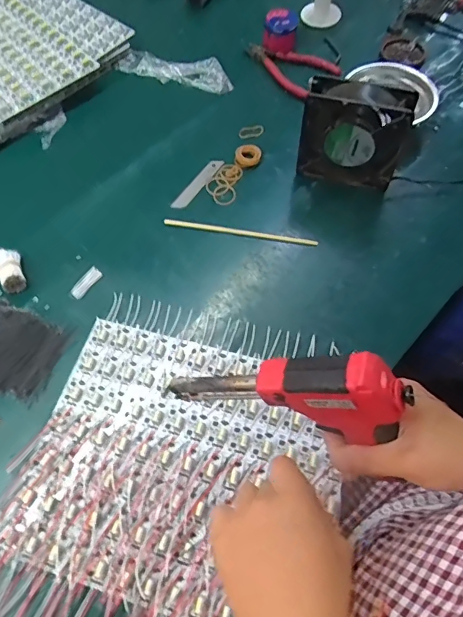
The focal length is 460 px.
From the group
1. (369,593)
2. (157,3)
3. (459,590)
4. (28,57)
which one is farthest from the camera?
(157,3)

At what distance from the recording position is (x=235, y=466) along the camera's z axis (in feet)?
1.414

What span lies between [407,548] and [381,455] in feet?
0.213

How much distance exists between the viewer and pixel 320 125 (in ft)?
1.820

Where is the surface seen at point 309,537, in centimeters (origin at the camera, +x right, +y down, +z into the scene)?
(4.5, 13.2, 26.4)

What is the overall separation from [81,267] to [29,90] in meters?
0.298

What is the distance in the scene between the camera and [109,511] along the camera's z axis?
41.1cm

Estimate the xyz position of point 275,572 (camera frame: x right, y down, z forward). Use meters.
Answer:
(0.025, 0.149, 0.256)

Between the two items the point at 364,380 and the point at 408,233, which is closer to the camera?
the point at 364,380

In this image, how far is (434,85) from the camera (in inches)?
25.43

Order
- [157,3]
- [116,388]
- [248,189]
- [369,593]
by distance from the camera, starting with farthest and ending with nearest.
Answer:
[157,3] → [248,189] → [116,388] → [369,593]

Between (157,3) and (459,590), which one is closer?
(459,590)

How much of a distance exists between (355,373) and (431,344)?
0.812 metres

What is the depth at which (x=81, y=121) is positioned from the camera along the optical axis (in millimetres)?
677

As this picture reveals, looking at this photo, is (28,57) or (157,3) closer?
(28,57)

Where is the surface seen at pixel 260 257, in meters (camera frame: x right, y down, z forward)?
(0.034, -0.062, 0.558)

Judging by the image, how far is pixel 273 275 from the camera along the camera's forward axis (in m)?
0.544

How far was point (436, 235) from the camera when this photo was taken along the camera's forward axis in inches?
22.43

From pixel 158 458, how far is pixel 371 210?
394 millimetres

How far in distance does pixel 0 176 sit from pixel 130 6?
0.436 metres

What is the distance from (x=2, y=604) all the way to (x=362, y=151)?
0.587 metres

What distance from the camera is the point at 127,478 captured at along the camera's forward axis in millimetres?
425

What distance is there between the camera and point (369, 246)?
1.808 ft
